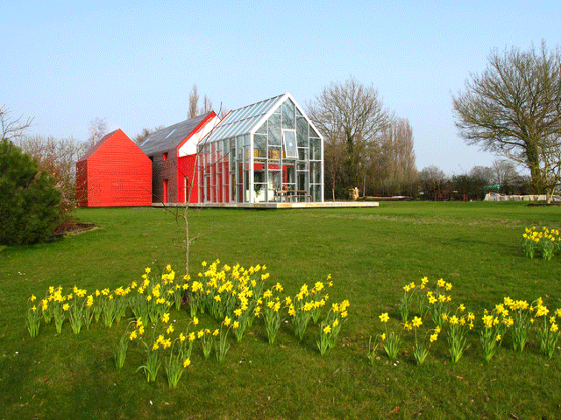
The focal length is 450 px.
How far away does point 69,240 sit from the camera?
1170 cm

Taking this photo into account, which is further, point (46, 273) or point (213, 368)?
point (46, 273)

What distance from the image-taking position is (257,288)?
532 centimetres

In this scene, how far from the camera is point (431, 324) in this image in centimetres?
474

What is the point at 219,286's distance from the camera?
17.0ft

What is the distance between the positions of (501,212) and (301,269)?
12156 mm

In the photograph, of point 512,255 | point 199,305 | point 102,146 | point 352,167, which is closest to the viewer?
point 199,305

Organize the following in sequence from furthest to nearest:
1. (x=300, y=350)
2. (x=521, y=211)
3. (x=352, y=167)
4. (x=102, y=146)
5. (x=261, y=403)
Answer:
1. (x=352, y=167)
2. (x=102, y=146)
3. (x=521, y=211)
4. (x=300, y=350)
5. (x=261, y=403)

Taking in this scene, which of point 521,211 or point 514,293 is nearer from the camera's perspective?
point 514,293

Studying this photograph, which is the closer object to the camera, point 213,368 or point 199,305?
point 213,368

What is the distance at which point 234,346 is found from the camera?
4.33m

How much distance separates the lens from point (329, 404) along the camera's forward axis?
330cm

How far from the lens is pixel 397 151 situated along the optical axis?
4872cm

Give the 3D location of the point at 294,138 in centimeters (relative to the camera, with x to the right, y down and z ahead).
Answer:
(78, -408, 2545)

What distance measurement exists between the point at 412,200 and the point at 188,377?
3257 centimetres

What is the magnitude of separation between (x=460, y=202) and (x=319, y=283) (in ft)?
83.9

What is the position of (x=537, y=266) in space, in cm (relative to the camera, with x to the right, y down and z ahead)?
(391, 86, 673)

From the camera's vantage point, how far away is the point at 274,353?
4.15 meters

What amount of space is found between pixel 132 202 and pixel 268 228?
72.5 ft

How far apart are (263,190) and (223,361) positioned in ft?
68.5

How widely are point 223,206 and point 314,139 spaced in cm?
678

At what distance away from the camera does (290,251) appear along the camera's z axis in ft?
28.6

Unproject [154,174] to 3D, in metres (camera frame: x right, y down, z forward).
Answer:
(-9.81, -2.77, 34.91)
